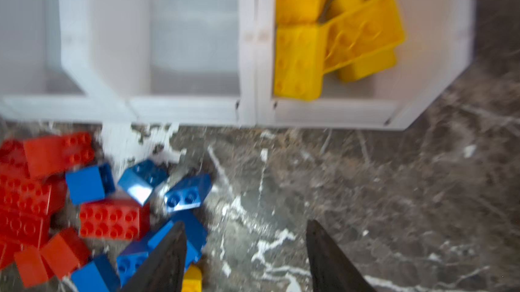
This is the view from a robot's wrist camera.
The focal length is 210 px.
how far from the blue brick @ (141, 178) are the gripper tips right now
[1] 6.0 cm [2] 13.3 cm
2

At what distance from the camera does the blue lego @ (91, 184) appear?
[1] 11.9 cm [2] 20.9 cm [3] 6.8 cm
2

How far do the fingertips need to slide left or right to match up with the blue lego @ (91, 184)?
[1] 15.8 cm left [2] 15.8 cm right
1

